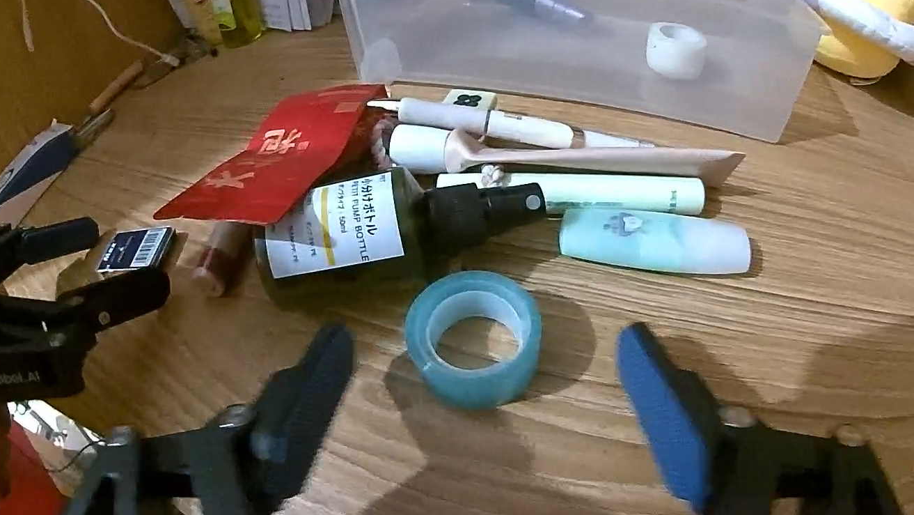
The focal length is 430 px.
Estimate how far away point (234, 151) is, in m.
0.226
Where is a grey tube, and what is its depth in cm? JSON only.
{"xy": [547, 5], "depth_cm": 18.7}
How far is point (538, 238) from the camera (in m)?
0.164
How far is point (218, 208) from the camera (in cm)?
11.6
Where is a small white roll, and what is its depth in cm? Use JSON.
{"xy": [676, 51], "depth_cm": 18.2}
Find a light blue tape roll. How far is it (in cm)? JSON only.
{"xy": [470, 385], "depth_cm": 11.1}
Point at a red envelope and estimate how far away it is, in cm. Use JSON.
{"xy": [282, 169], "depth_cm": 14.4}
